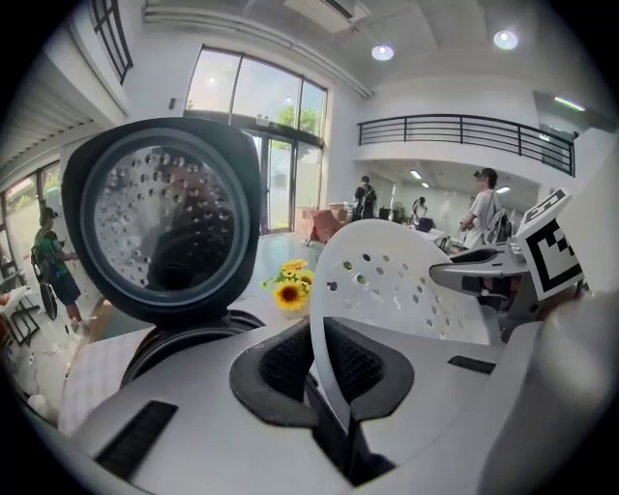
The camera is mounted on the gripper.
Prompt: Based on this photo, what's the distance between the spot at 380,128 and the spot at 261,309 (feet)?
Response: 17.6 feet.

Prompt: What is the distance between the camera and the spot at 380,128 (feet)?
Response: 11.5 feet.

Prompt: Find which of the spot at 261,309 and the spot at 191,196 lies farther from the camera.
Response: The spot at 261,309.

Prompt: Need depth of the spot at 266,204 from the camera. (Unit: feet)
Response: 10.8 feet.

Prompt: Depth to the spot at 300,249, please. (Unit: feet)
Response: 9.4 feet.

